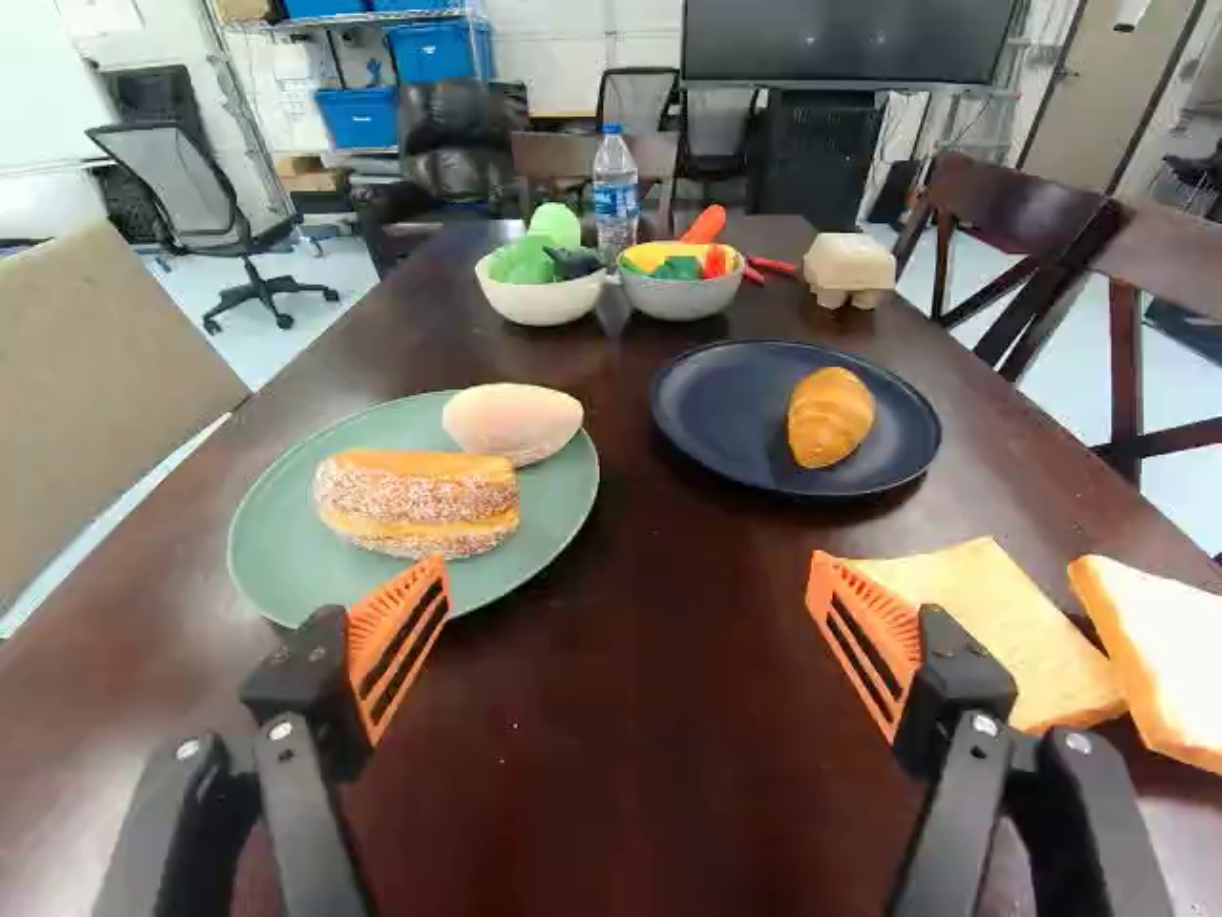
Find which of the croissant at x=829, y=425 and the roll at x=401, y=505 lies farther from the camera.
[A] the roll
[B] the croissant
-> B
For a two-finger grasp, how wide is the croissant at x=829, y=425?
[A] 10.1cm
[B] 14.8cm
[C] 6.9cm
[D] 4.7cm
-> C
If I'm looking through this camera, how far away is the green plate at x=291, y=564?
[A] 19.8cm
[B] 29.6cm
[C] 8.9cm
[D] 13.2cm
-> B
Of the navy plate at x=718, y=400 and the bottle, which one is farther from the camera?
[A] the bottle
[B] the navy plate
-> A
